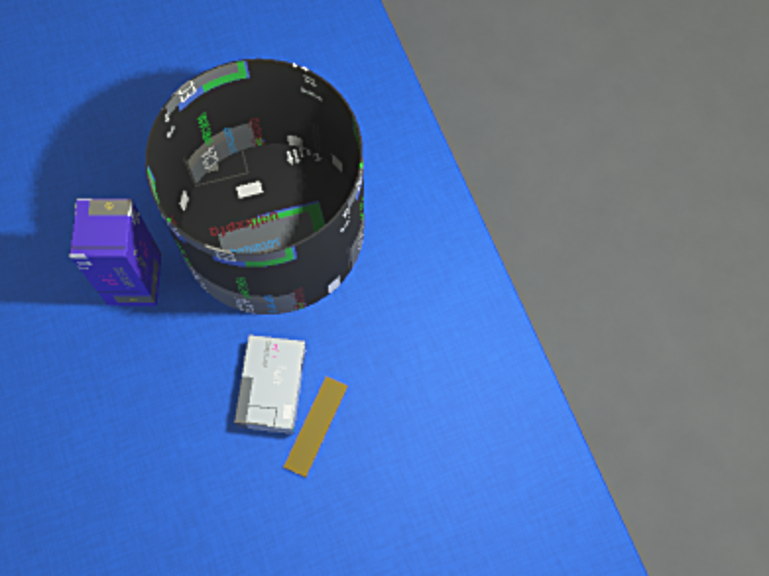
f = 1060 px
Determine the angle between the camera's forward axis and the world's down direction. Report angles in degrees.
19°

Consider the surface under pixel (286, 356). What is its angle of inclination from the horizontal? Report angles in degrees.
0°

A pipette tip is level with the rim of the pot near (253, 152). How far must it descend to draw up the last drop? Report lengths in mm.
155 mm

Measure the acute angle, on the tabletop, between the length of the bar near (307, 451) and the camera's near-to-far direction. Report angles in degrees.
23°

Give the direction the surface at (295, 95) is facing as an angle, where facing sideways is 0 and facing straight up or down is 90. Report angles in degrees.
0°

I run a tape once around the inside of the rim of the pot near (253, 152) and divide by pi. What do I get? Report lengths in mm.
175 mm

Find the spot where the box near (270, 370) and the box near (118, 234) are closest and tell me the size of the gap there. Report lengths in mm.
96 mm

